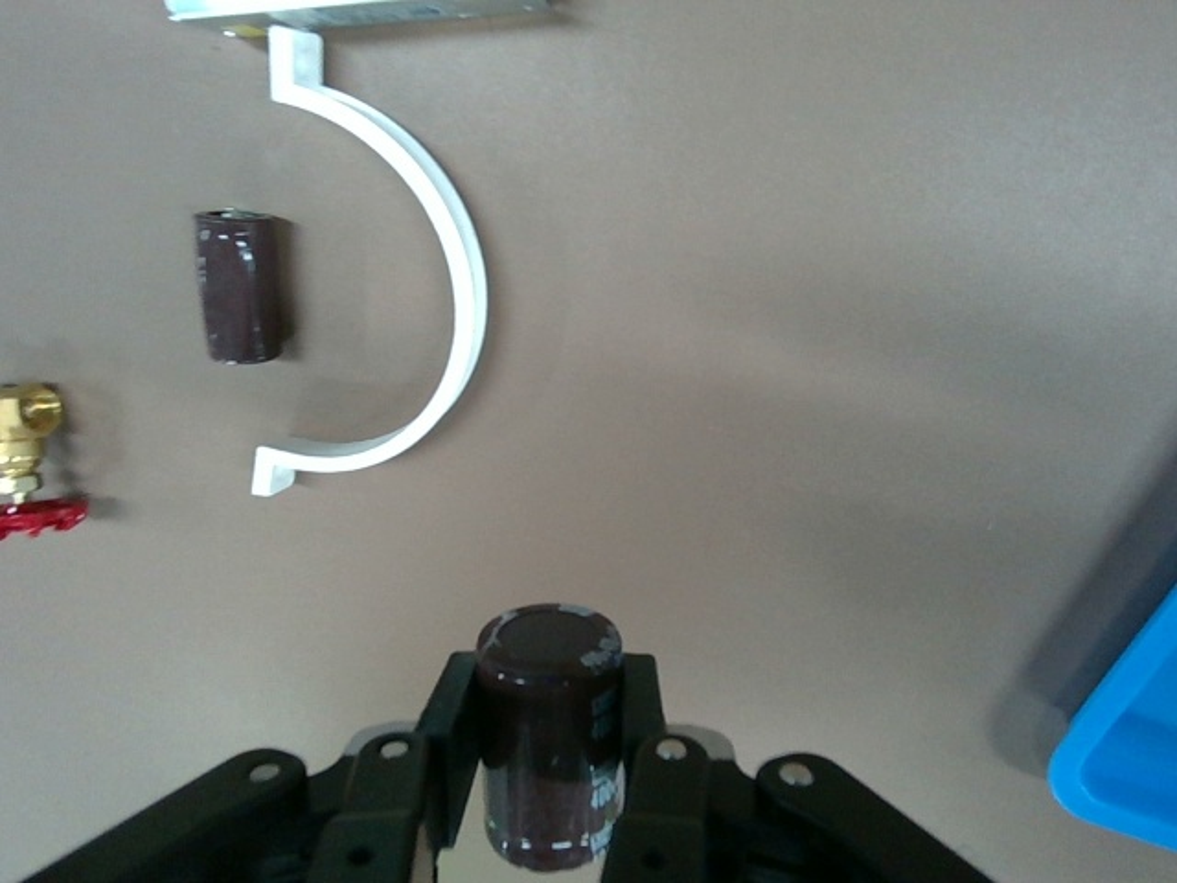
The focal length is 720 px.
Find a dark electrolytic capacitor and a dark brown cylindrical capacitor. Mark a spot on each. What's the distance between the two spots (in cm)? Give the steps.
Dark electrolytic capacitor: at (548, 657), depth ~ 13.9 cm
Dark brown cylindrical capacitor: at (234, 240), depth ~ 29.1 cm
Difference across the image ~ 18.8 cm
Depth difference = 29.1 - 13.9 = 15.2 cm
Total distance = sqrt(difference across the image**2 + depth difference**2) = sqrt(18.8**2 + 15.2**2) = 24.2 cm
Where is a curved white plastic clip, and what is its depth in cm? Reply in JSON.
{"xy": [297, 50], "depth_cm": 26.3}
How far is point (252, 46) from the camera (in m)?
0.283
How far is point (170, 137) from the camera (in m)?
0.300
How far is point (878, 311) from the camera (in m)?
0.293
